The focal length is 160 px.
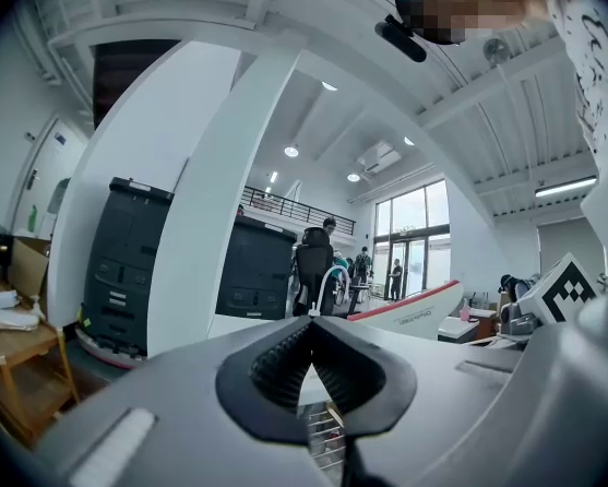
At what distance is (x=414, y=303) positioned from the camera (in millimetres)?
170

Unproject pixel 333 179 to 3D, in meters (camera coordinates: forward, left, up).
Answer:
(7.113, -1.337, 2.929)

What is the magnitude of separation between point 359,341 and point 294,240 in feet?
3.688

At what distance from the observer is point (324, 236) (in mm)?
1357

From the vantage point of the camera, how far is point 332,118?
440.2cm

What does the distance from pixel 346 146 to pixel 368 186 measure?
7.537 ft

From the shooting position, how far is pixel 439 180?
430.5 centimetres

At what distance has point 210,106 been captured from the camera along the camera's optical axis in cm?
155.6

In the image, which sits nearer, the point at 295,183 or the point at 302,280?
the point at 302,280

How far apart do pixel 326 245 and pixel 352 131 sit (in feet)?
17.324

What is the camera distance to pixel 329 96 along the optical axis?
365.9 cm

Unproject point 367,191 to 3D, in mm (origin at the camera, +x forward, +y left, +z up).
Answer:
(6925, -2867, 2353)

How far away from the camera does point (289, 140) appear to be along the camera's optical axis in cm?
576.2

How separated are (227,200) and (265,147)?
6396 millimetres

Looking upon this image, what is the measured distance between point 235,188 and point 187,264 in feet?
0.992

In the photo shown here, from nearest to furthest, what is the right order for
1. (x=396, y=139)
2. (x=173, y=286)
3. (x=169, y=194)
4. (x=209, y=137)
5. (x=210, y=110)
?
(x=173, y=286) < (x=209, y=137) < (x=169, y=194) < (x=210, y=110) < (x=396, y=139)

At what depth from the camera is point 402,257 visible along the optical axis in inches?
216.38

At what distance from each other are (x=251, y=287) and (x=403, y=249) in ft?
19.859

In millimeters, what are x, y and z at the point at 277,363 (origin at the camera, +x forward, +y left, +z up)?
(67, 13, -56)

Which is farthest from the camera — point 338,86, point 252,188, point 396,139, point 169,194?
point 252,188

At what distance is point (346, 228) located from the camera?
7204 millimetres

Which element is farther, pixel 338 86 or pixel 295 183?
pixel 295 183

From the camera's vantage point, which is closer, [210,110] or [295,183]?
[210,110]
